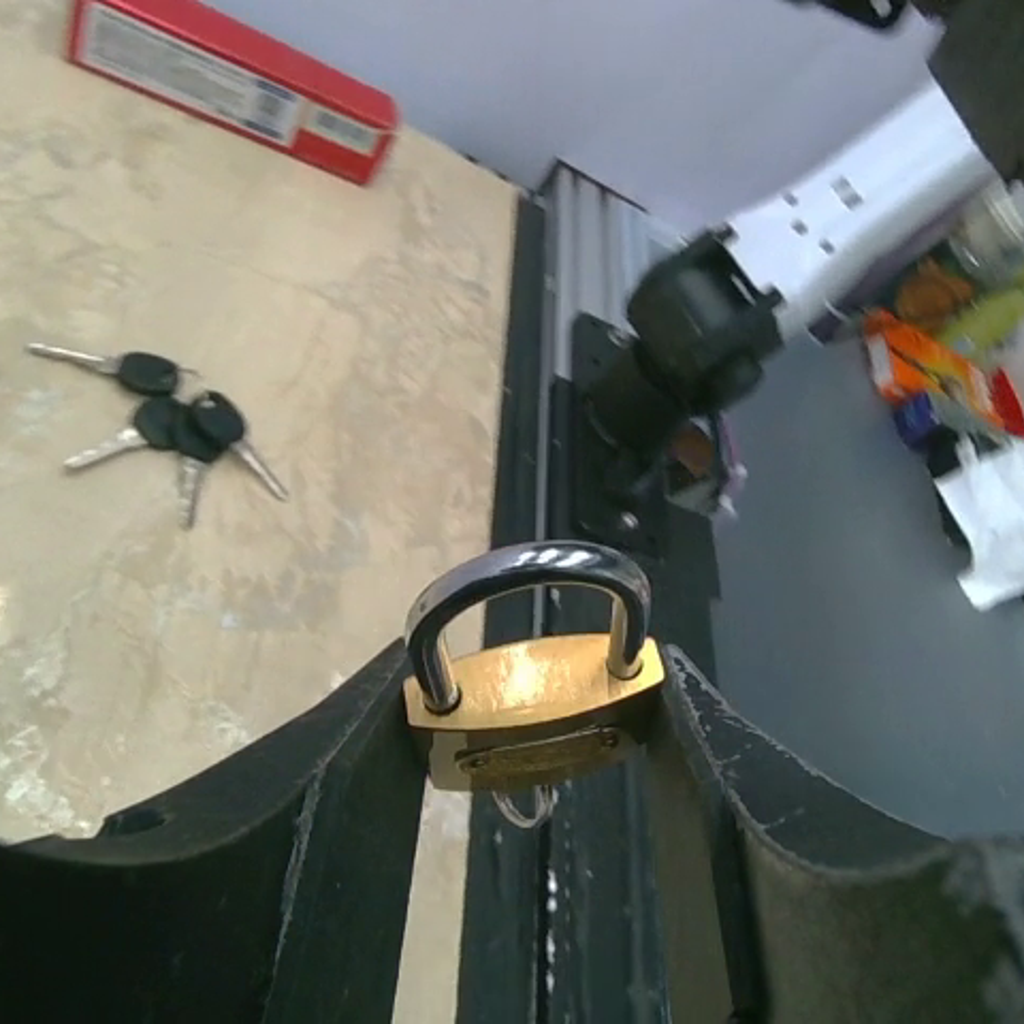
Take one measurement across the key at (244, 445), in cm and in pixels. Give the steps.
Actual size ≈ 5.7 cm
Edge pixels: (197, 398), (283, 484)
Apparent size = √((283 − 197)² + (484 − 398)²) = 122 px
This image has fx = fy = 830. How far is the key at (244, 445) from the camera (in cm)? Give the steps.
Depth = focal length × actual size ÷ apparent size = 830 × 5.7 ÷ 122 = 38.8 cm
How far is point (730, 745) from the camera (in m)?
0.094
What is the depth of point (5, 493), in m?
0.339
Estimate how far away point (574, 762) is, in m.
0.124
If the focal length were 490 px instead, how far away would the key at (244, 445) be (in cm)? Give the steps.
Depth = focal length × actual size ÷ apparent size = 490 × 5.7 ÷ 122 = 22.9 cm
